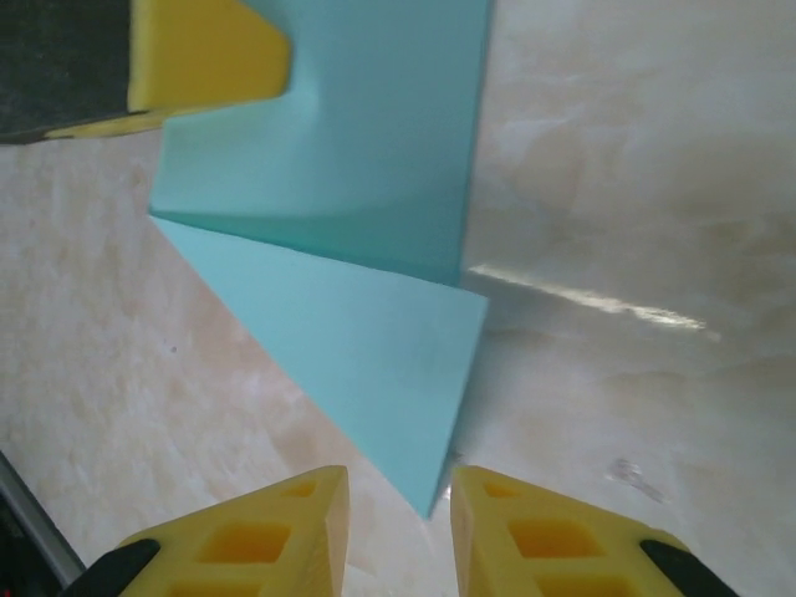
How long is a straight line from the fingertips to the light turquoise paper plane @ <399, 133> (cm)?
Something like 11 cm.
